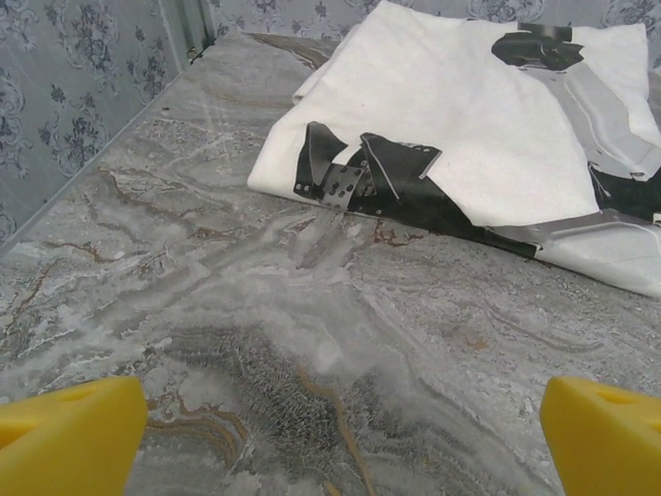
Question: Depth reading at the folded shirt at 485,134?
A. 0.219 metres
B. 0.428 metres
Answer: A

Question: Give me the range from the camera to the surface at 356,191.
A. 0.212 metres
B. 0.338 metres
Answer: A

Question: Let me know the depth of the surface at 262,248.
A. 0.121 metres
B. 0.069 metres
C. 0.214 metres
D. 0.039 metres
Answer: C

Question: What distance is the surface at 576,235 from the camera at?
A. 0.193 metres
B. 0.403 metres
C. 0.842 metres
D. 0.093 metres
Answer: A

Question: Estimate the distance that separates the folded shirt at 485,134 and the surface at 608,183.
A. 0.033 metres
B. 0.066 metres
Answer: B

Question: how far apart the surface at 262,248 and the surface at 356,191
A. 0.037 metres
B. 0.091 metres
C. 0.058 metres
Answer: C

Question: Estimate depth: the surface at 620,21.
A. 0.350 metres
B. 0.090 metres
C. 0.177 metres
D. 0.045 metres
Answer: A

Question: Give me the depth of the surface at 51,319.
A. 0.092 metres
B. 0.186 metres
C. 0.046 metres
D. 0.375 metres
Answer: B

